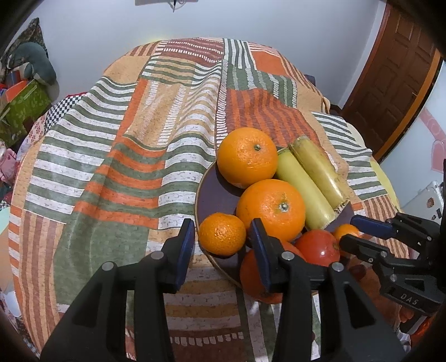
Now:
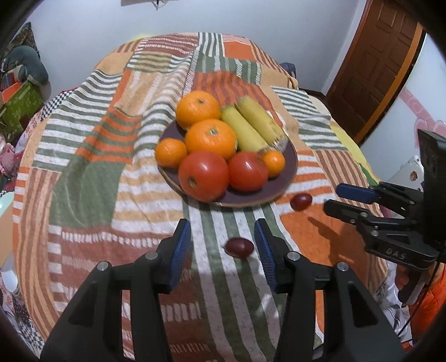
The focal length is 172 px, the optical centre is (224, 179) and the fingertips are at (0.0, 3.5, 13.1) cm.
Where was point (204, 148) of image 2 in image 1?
[272, 232]
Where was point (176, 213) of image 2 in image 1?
[230, 307]
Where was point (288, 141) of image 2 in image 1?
[349, 202]
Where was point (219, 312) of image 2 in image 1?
out of view
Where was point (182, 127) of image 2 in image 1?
[229, 181]
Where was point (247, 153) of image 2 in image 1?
[318, 231]
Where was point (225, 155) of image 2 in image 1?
[293, 237]
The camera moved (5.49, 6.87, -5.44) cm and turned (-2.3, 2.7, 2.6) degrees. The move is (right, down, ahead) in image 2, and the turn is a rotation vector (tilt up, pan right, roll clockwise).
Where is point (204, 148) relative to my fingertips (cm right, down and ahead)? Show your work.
Match in image 1: (272, 232)
Lens distortion: small
Without the rotation = (272, 232) rotated by (2.3, -2.7, -2.6) degrees = (265, 222)
Shift in y = 222 − 148 = 74 px
Pixels from centre = 222 − 179 = 43 px
Depth = (focal length × move down − pixels from centre × move ahead) ÷ shift = (172 × 6.87 − 43 × (-5.44)) ÷ 74 = (1181.64 − (-233.92)) ÷ 74 = 1415.56 ÷ 74 = 19.1 cm
Right of the camera ≈ -2.2 cm
Down from the camera ≈ -3.6 cm
Offset = (right, down, depth) − fingertips = (-2.2, -3.6, 19.1) − (0.0, 3.5, 13.1) = (-2.2, -7.1, 6.0) cm
Between the fingers? no
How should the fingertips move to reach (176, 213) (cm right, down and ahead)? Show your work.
Match in image 1: (230, 307)
Lens distortion: too large to triangulate
Depth ≈ 17.6 cm
Right of the camera = (x − centre x) × depth ÷ focal length = (176 − 224) × 17.6 ÷ 172 = -4.9 cm
Down from the camera = (y − centre y) × depth ÷ focal length = (213 − 179) × 17.6 ÷ 172 = 3.5 cm
Offset = (right, down, depth) − fingertips = (-4.9, 3.5, 17.6) − (0.0, 3.5, 13.1) = (-4.9, 0.0, 4.5) cm
Between the fingers? no
